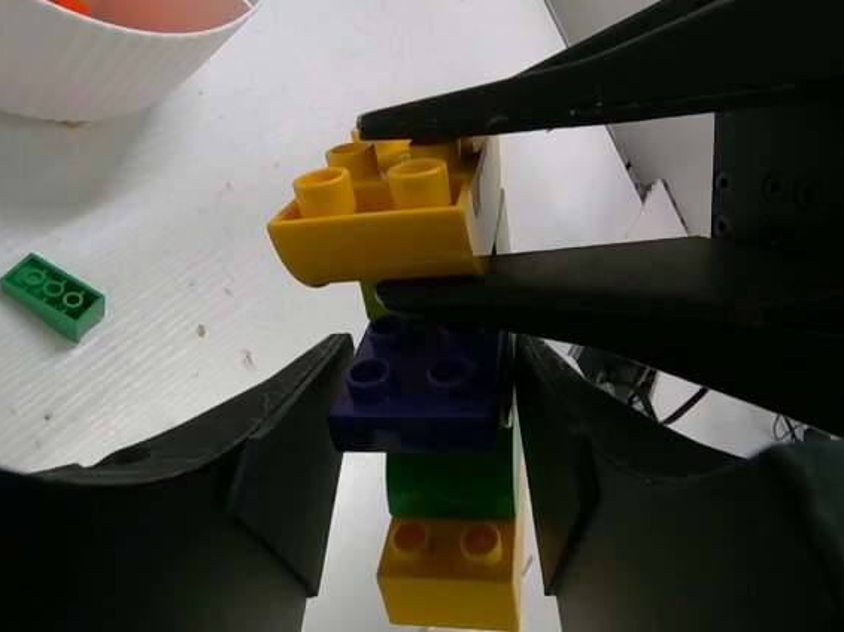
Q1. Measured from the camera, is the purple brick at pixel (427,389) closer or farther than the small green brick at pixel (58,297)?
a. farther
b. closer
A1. b

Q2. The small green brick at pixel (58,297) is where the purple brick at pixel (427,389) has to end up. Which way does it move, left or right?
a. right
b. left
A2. b

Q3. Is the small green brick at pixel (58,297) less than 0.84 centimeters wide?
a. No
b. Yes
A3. a

